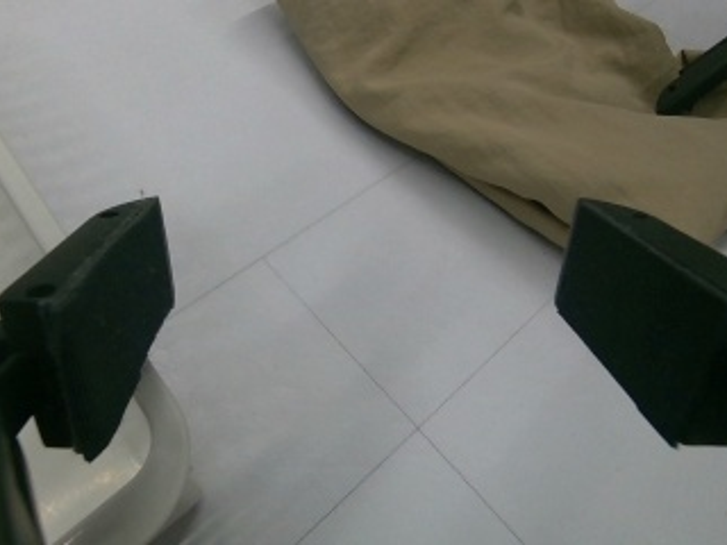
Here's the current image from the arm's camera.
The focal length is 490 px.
Q: Tell me how far into the scene the garment at x=555, y=103 sits, measured from the camera. Measure in m.
A: 0.238m
Q: Work out how far the spot at pixel x=355, y=430 is from the garment at x=555, y=103. Measure in m.
A: 0.177m
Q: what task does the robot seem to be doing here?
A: It looks like it's handling a piece of cloth, maybe folding it or putting it in a container.
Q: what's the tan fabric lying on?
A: a white surface with thin grid lines
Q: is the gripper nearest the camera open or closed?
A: It's open, with the two dark fingers spread wide apart.
